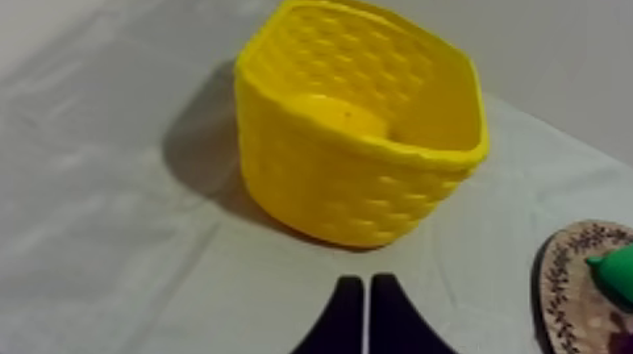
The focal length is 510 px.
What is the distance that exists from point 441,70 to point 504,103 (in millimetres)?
235

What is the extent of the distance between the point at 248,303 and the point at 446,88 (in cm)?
27.2

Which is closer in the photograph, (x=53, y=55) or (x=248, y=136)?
(x=248, y=136)

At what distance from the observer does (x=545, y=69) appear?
624mm

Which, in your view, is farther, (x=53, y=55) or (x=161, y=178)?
(x=53, y=55)

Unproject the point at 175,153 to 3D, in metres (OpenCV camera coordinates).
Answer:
(-0.122, -0.020, 0.429)

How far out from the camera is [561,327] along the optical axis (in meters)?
0.37

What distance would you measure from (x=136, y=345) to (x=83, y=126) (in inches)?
8.67

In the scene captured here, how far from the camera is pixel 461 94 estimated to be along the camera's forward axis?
1.422 feet

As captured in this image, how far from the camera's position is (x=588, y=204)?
0.53 metres

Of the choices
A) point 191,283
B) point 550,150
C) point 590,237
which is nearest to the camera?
point 191,283

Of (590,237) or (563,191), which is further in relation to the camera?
(563,191)

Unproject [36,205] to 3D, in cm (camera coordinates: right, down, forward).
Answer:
(-21.4, 2.2, 34.6)

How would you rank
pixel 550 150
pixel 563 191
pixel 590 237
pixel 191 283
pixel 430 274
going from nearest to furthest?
pixel 191 283 → pixel 430 274 → pixel 590 237 → pixel 563 191 → pixel 550 150

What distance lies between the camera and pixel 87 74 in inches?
18.70

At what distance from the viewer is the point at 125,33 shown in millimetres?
549

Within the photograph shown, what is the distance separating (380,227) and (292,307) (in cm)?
8.7

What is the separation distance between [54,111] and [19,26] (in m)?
0.13

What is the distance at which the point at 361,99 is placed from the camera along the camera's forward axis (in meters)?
0.54

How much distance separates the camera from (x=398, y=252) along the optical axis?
0.41 m

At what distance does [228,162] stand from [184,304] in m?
0.15

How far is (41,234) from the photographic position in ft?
1.08

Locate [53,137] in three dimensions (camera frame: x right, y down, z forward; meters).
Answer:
(-0.230, -0.034, 0.401)
